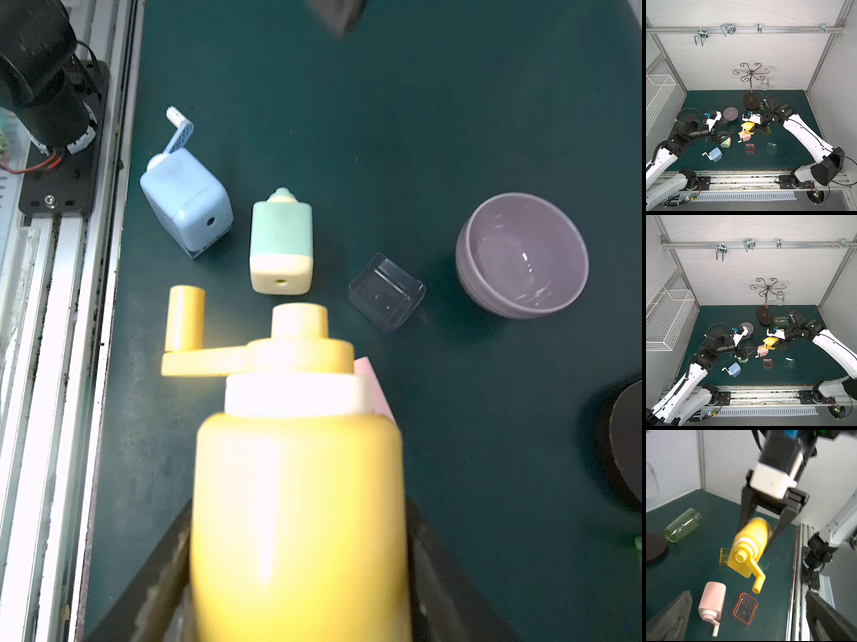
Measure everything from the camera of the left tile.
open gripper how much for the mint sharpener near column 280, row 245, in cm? I'd say 5.3cm.
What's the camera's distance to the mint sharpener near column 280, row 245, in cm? Estimated at 30.6cm.
